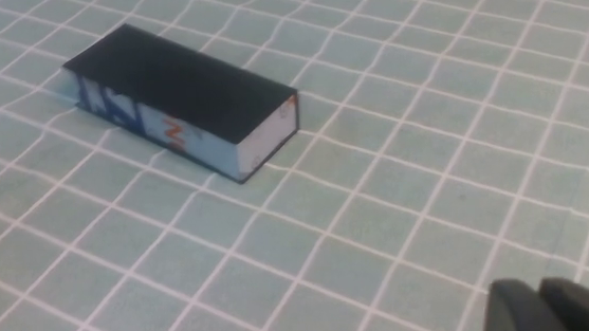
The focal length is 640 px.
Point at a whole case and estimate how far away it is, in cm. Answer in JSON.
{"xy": [183, 98], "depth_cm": 47.1}
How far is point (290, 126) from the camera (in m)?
0.48
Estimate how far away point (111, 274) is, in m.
0.41
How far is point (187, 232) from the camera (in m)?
0.43
